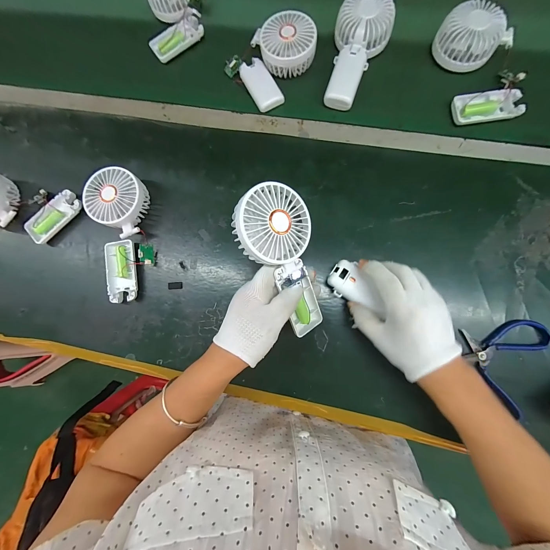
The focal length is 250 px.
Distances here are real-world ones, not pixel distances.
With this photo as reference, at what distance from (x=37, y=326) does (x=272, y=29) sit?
0.607m

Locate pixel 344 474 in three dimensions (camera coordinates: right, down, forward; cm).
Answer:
(6.1, 17.5, 21.5)

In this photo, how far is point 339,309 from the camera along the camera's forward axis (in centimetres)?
35.5

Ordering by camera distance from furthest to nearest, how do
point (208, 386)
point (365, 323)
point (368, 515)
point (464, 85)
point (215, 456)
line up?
point (464, 85)
point (365, 323)
point (208, 386)
point (215, 456)
point (368, 515)

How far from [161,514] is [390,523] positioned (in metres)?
0.170

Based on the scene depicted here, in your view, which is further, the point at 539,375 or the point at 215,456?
the point at 539,375

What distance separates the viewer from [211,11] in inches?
18.66

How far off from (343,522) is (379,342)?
166mm

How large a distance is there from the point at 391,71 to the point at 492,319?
1.335 ft

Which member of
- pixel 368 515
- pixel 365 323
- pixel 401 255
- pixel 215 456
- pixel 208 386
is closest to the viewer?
pixel 368 515

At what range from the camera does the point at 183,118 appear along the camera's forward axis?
0.419 metres

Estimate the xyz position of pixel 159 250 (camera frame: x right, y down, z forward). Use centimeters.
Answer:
(-18.6, -3.9, 39.7)

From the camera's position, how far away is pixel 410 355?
0.262 meters

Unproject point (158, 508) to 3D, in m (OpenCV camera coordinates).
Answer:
(-0.090, 0.179, 0.189)

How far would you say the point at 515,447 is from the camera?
25.3 cm

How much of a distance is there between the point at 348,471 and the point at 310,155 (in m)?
0.399

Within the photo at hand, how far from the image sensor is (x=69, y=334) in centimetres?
40.1

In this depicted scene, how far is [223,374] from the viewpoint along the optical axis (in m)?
0.267

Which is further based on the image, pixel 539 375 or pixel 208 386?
pixel 539 375

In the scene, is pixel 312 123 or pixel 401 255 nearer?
pixel 401 255

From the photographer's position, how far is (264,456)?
222mm

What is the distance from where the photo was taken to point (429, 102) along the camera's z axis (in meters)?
0.394

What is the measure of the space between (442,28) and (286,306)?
490mm
